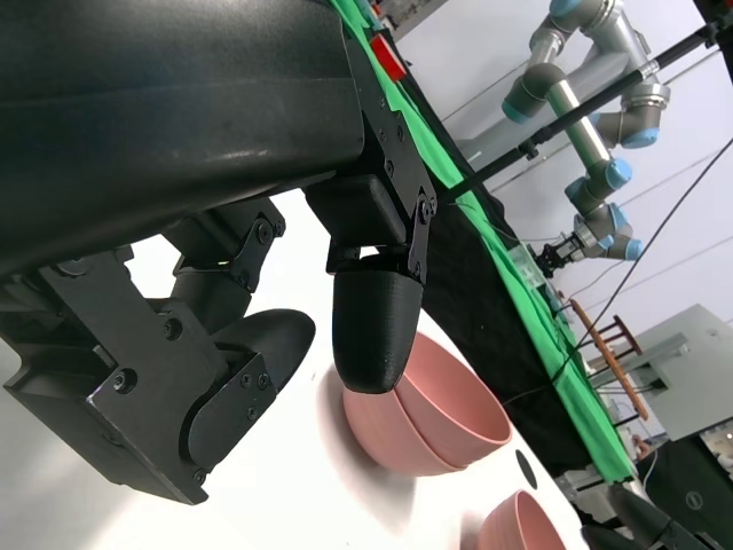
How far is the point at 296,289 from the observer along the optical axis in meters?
0.35

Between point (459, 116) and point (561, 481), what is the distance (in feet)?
5.18

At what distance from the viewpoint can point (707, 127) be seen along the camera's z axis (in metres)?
2.03

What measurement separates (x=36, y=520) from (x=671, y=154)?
254.0cm

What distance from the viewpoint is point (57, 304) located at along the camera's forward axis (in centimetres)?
6.8

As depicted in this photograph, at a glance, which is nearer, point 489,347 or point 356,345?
point 356,345

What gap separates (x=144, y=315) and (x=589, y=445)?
4.030 ft

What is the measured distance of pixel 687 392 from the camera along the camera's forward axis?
5.030 ft

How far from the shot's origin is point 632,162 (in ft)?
6.98

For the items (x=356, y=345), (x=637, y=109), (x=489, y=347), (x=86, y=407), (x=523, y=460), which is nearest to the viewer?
(x=86, y=407)

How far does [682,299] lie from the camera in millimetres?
2266

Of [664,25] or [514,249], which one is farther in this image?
[664,25]

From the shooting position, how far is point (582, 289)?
7.287 feet

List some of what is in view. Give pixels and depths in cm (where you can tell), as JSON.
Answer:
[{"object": "stacked bowls", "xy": [430, 406], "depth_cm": 27.2}, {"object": "single bowl", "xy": [521, 528]}]

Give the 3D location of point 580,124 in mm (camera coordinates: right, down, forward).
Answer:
(605, -439, 1317)

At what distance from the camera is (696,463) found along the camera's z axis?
1.44 m

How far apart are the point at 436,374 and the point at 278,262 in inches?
6.41

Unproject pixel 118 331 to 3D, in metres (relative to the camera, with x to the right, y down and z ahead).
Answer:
(-0.042, 0.009, 0.075)
